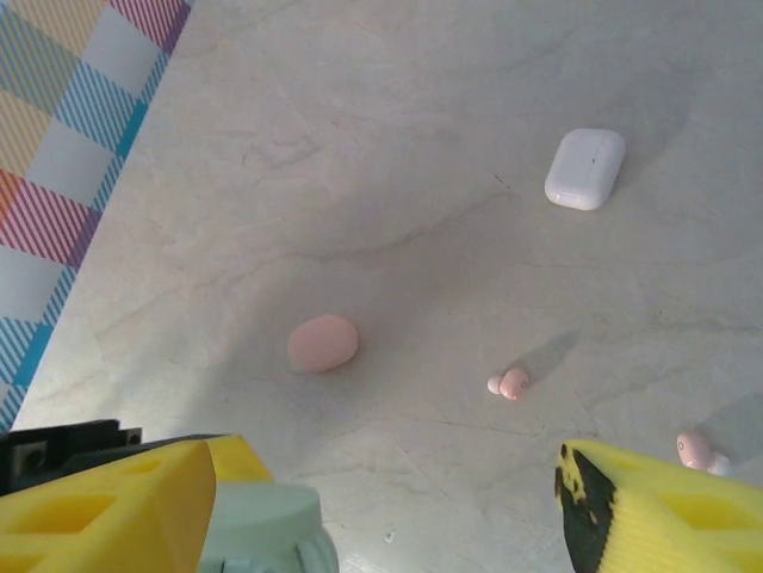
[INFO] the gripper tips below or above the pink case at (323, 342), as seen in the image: below
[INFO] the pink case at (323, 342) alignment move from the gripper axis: 4.5cm to the left, 13.3cm down
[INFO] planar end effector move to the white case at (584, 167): 14.3cm to the right, 0.4cm up
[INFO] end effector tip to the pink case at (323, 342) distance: 28.8cm
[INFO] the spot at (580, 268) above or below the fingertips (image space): above
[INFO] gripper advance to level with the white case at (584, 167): 26.2cm
